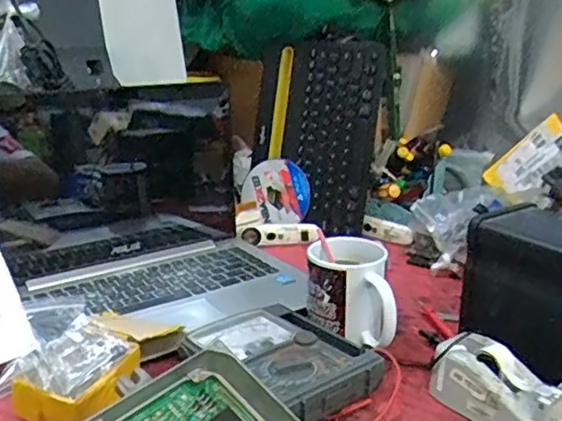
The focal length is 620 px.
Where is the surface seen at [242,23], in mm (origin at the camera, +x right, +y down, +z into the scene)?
(-59, -287, 955)

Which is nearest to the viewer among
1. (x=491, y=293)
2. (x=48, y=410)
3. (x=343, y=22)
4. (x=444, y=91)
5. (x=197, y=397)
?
(x=197, y=397)

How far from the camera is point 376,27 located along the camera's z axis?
0.947 metres

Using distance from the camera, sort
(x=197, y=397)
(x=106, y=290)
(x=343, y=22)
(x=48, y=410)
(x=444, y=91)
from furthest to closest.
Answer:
(x=444, y=91), (x=343, y=22), (x=106, y=290), (x=48, y=410), (x=197, y=397)

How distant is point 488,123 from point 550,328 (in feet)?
1.869

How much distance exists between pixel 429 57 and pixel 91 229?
24.06 inches

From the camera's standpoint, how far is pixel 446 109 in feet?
3.593

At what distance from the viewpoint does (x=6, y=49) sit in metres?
0.717

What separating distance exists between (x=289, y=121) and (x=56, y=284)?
414mm

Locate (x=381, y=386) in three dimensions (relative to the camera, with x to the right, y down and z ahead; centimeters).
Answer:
(9.0, 15.7, 55.5)

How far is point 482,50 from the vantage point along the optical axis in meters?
1.000

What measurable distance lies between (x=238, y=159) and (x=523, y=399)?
0.615 m

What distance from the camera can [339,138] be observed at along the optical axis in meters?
0.920

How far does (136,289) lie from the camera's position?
2.447 feet

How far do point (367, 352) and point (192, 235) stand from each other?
42.3 cm

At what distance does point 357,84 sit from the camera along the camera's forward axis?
915mm

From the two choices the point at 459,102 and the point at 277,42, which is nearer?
the point at 277,42

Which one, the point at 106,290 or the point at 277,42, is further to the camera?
the point at 277,42

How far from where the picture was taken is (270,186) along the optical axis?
96.4 centimetres

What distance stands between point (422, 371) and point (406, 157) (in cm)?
42.1

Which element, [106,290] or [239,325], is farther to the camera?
[106,290]

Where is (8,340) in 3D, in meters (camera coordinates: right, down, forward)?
(-0.254, 0.121, 0.584)

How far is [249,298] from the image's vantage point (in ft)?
2.363
